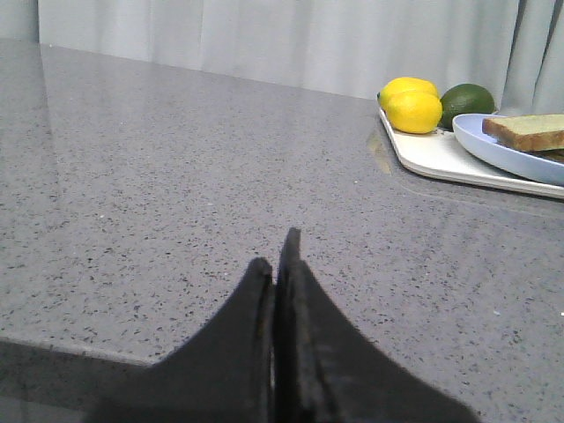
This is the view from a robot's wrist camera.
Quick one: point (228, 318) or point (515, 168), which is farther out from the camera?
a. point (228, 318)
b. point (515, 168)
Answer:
b
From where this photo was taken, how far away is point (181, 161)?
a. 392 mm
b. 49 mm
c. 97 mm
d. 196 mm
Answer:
a
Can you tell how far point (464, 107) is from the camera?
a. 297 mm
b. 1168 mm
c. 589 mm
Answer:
c
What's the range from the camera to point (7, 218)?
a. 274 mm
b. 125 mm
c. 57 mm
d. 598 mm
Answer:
a
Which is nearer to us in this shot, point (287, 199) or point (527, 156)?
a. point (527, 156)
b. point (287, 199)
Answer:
b
